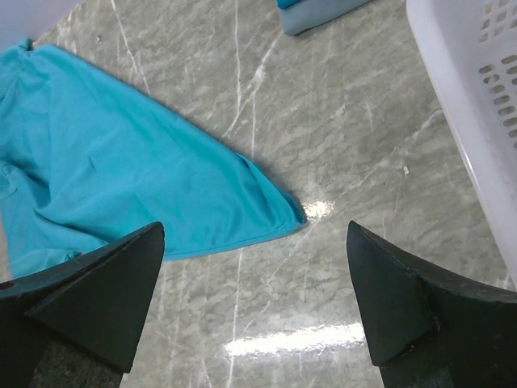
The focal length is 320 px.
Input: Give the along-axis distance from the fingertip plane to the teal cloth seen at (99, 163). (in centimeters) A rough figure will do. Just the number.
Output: 23
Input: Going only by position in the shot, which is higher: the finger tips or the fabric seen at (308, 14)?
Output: the fabric seen at (308, 14)
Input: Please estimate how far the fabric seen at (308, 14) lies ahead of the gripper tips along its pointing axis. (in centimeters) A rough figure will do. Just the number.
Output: 25
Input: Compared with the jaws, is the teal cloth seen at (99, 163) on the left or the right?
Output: left
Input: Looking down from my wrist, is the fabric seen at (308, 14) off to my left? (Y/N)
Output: N
